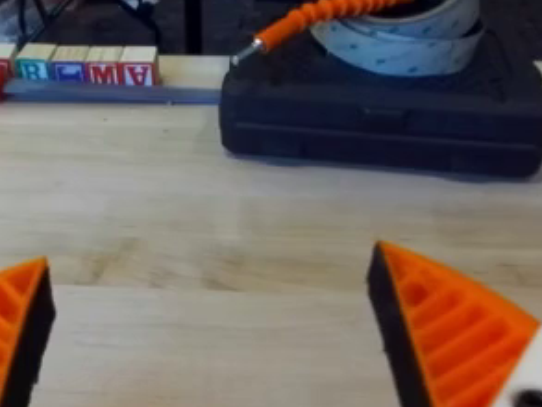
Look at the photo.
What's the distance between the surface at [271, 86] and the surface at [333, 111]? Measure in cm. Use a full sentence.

The estimated distance from the surface at [333, 111] to the surface at [271, 86] is 4.8 cm.

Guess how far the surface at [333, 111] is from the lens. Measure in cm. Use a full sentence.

From the lens, the surface at [333, 111] is about 48.0 cm away.

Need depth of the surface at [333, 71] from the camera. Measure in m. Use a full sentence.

In this image, the depth of the surface at [333, 71] is roughly 0.496 m.

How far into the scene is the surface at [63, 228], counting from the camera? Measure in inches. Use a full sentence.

Seen from the camera, the surface at [63, 228] lies at a depth of 17.2 in.

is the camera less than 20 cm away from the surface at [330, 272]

no

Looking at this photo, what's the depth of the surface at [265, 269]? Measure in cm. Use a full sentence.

Looking through the camera, the surface at [265, 269] is about 41.9 cm away.

